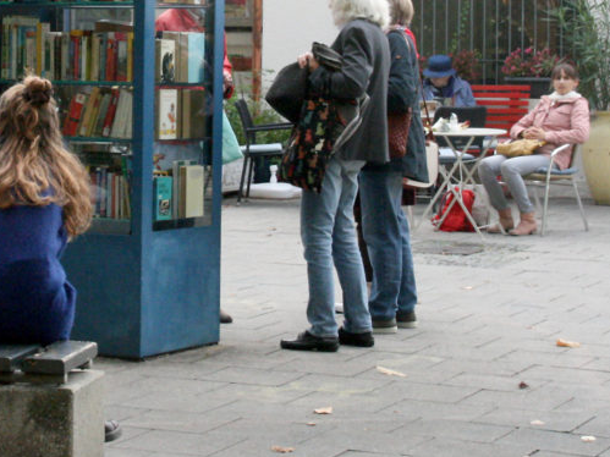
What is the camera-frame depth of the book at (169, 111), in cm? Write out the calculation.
Opposite edges: (168, 88), (167, 140)
Physical span parallel to the image plane ≈ 25.1 cm
Span in the image = √((168 - 167)² + (140 - 88)²) = 52 px
Focal length ≈ 1530 px
Distance from the camera = focal length × physical span / span in the image = 1530 × 25.1 / 52 = 738.5 cm
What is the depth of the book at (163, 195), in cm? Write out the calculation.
Opposite edges: (164, 173), (163, 222)
Physical span parallel to the image plane ≈ 23.2 cm
Span in the image = √((164 - 163)² + (222 - 173)²) = 49 px
Distance from the camera = focal length × physical span / span in the image = 1530 × 23.2 / 49 = 724.4 cm
